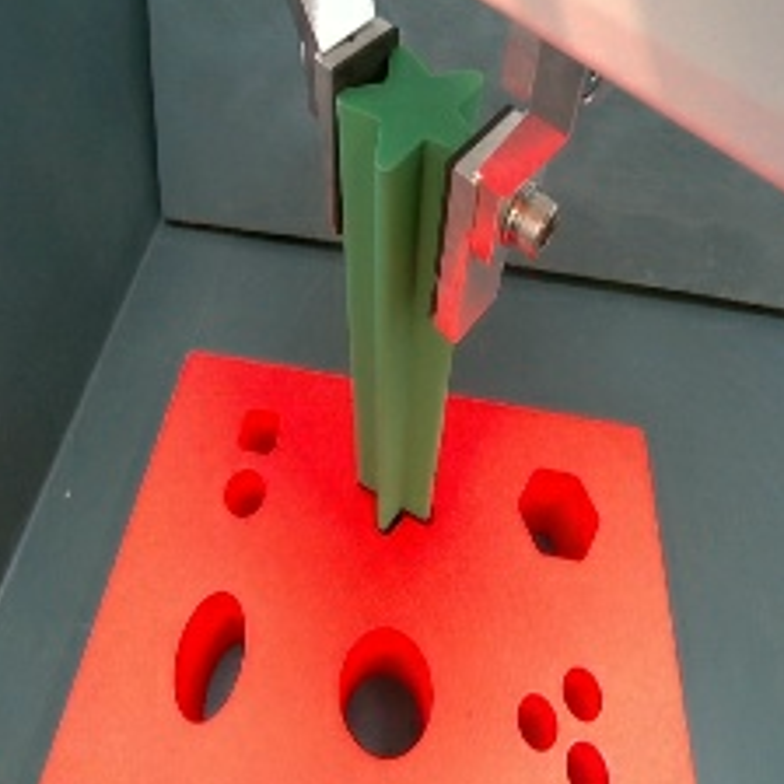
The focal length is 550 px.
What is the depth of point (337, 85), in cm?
12.5
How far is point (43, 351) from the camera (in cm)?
30.3
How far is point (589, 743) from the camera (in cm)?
19.8
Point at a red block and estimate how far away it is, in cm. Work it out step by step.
Pixel: (530, 631)
Edges: (113, 579), (663, 579)
Span in the image = 663 - 113 = 550 px
True span: about 22.8 cm
Distance = focal length * true span / span in the image = 550 * 22.8 / 550 = 22.8 cm
